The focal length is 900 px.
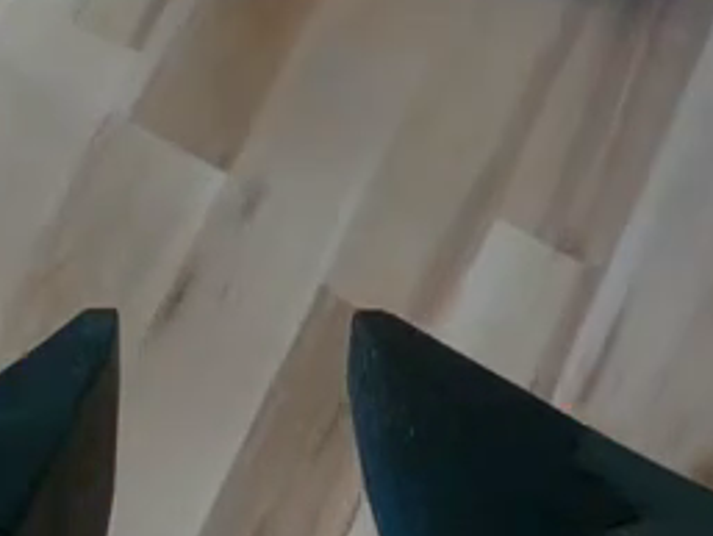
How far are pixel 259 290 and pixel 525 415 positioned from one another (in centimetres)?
21.4

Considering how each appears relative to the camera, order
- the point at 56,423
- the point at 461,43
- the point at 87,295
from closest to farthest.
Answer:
1. the point at 56,423
2. the point at 87,295
3. the point at 461,43

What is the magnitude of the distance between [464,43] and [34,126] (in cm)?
14.9

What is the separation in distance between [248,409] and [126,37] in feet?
0.42

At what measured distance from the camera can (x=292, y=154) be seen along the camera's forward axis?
297mm

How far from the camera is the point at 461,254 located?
314 millimetres

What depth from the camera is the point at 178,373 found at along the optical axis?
0.933 feet

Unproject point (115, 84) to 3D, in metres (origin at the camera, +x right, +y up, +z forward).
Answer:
(-0.078, 0.059, 0.280)

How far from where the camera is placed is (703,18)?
0.34 m

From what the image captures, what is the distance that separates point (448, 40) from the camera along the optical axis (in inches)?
12.41

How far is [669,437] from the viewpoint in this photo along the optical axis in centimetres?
33.5

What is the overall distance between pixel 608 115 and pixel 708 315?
0.08 metres

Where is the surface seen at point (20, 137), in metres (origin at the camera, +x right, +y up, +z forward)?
(-0.106, 0.041, 0.270)

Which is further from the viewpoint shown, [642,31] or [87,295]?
[642,31]

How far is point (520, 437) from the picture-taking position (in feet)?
0.26

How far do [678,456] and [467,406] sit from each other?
0.898ft

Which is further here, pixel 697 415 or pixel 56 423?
pixel 697 415

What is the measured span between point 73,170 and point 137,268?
1.47 inches

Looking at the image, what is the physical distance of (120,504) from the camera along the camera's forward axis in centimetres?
27.8

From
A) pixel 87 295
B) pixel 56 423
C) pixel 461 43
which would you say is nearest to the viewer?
pixel 56 423

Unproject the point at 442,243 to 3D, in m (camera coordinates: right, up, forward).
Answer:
(0.027, 0.009, 0.312)

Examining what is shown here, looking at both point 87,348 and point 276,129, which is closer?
point 87,348

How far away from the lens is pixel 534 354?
32.1cm
